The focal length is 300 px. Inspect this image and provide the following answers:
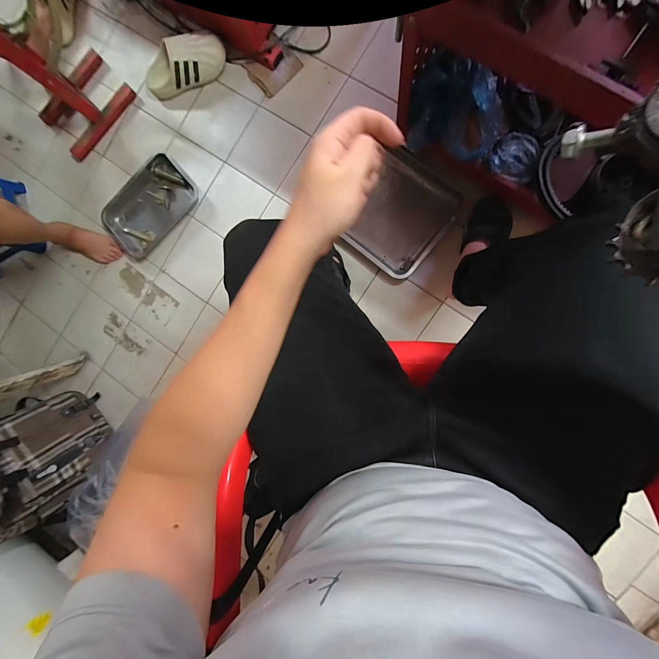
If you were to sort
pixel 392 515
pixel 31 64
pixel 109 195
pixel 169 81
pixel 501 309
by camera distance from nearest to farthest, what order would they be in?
1. pixel 392 515
2. pixel 501 309
3. pixel 31 64
4. pixel 169 81
5. pixel 109 195

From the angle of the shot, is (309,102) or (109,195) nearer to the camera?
(309,102)

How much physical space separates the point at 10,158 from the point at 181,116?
0.59 m

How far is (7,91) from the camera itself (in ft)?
3.08

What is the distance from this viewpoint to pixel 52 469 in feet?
2.65

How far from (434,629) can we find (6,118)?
1.58 metres

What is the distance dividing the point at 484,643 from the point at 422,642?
0.03m

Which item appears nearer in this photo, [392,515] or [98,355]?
[392,515]

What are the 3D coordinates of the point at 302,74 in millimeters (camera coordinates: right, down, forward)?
(-76, -727, 846)

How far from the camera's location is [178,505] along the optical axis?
0.22m

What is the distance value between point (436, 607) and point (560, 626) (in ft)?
0.21

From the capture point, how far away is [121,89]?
0.90 meters

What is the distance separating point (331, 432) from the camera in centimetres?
33.1

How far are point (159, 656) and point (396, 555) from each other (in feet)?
0.51

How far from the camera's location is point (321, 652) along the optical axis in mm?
155

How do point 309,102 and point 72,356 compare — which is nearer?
point 309,102

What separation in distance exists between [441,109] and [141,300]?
3.243 feet

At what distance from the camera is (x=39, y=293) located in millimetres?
1029

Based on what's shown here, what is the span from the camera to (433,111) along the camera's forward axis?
66.6 centimetres

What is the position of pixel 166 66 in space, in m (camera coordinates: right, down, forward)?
(-0.464, -0.751, 0.846)

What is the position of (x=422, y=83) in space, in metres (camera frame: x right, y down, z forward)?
(0.199, -0.528, 0.636)

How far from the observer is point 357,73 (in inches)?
32.59

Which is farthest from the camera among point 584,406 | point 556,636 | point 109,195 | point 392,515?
point 109,195
